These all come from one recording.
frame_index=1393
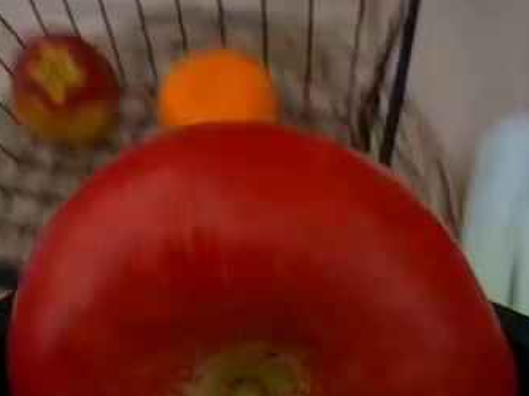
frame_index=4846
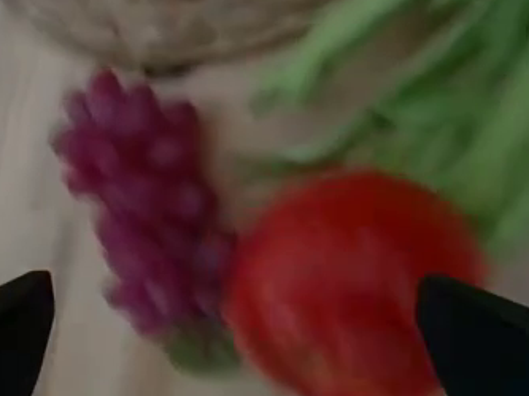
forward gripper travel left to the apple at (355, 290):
1.0 inches
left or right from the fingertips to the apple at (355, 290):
Right
